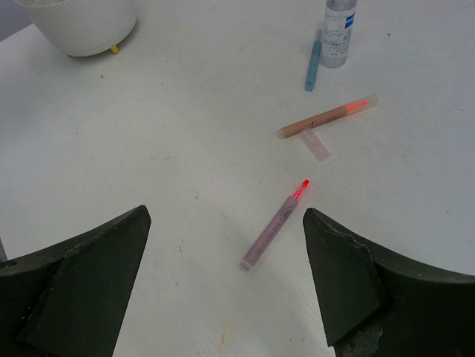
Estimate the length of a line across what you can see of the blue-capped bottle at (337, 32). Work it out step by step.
True size ≈ 3.1 cm
Edge pixels: (323, 31), (350, 34)
Apparent size = √((350 − 323)² + (34 − 31)²) = 27 px
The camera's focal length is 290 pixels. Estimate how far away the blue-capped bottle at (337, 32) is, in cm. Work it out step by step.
Distance from the camera = focal length × true size / apparent size = 290 × 3.1 / 27 = 33.3 cm
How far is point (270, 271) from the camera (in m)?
0.264
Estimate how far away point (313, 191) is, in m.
0.294
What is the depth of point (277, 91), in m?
0.364
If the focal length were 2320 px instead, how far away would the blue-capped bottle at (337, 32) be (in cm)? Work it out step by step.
Distance from the camera = focal length × true size / apparent size = 2320 × 3.1 / 27 = 266.4 cm
